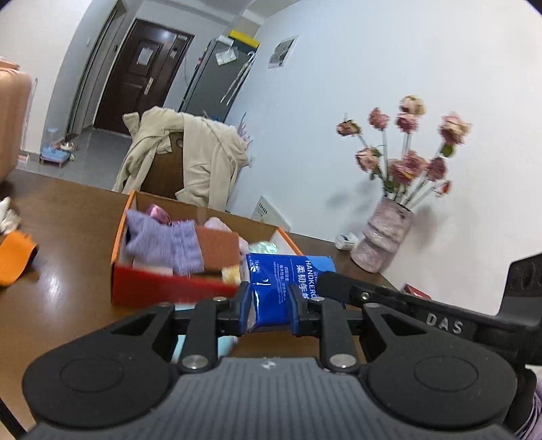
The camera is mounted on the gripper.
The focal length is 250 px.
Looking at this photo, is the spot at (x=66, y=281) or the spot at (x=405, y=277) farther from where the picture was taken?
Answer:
spot at (x=405, y=277)
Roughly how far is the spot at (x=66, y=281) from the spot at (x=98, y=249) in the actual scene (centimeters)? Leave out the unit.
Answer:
9
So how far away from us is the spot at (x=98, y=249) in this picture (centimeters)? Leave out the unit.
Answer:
33
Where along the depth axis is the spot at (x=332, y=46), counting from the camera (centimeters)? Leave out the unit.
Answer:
130
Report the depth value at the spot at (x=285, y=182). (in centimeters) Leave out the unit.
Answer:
145
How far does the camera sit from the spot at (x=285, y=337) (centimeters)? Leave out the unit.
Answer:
36
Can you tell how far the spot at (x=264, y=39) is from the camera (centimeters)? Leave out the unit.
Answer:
244
